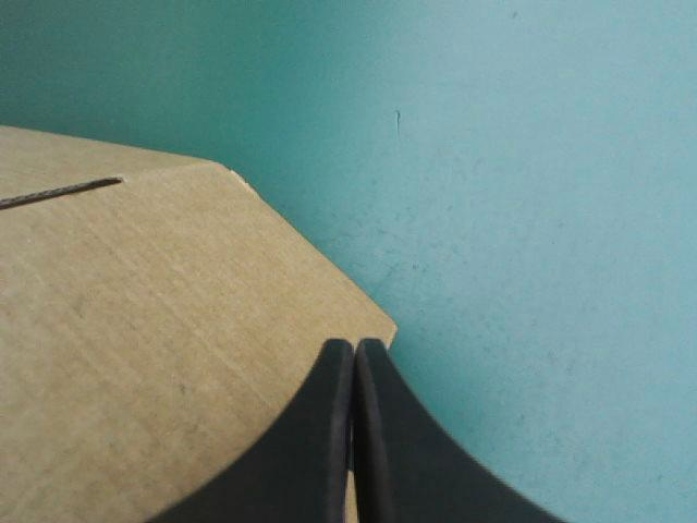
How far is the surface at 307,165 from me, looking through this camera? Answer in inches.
12.1 in.
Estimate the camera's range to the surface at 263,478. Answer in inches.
2.7 in.
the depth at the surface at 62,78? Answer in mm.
340 mm.
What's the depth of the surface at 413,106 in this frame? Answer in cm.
30.6 cm.
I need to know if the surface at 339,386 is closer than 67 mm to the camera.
No.
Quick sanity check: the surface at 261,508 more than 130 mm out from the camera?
No.
